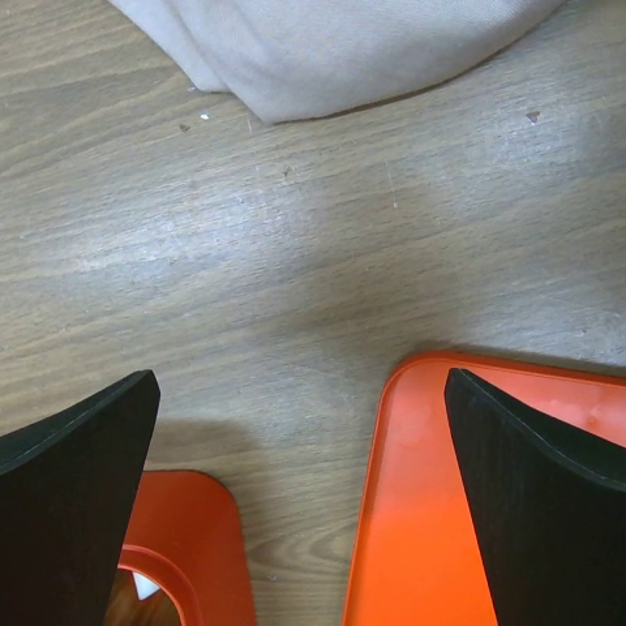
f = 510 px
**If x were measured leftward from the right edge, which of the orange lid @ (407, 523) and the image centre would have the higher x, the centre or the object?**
the centre

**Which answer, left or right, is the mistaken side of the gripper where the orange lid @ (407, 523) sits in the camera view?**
left

